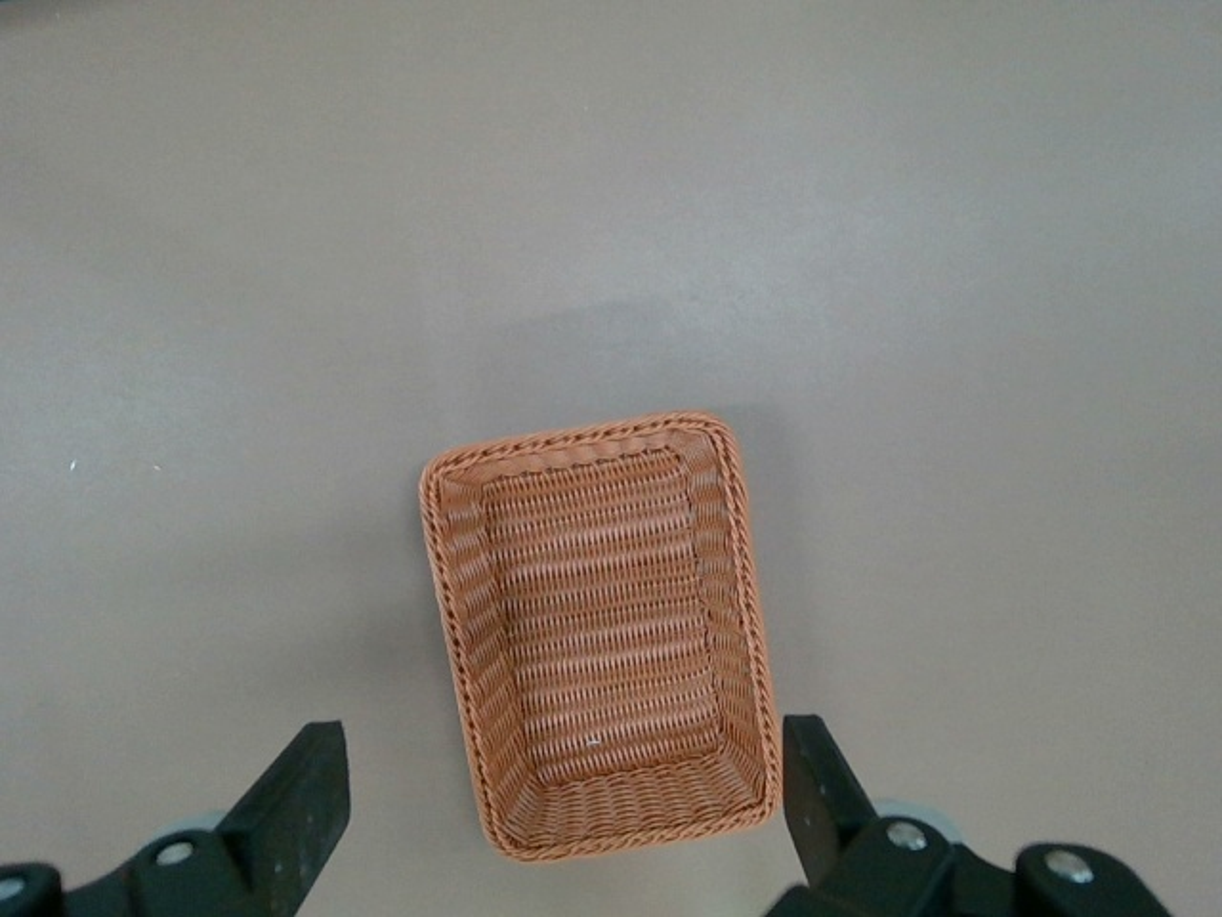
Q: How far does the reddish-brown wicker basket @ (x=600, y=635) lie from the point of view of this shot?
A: 62.6 centimeters
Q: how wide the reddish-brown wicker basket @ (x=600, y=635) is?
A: 24.1 centimeters
